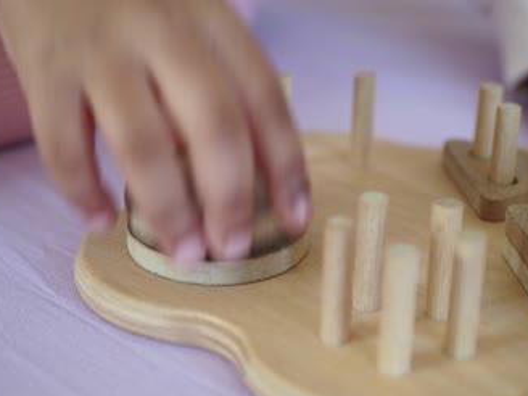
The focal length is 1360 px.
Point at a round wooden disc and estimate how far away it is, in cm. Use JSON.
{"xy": [218, 268], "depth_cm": 45.2}
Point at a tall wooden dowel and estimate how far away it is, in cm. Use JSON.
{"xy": [398, 309], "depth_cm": 40.1}
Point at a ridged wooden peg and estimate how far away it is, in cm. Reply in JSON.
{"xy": [337, 282], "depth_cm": 41.4}
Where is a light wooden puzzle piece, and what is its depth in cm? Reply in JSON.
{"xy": [503, 158], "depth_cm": 51.6}
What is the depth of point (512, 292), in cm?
45.4
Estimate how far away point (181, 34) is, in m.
0.40
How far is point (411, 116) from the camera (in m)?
0.67
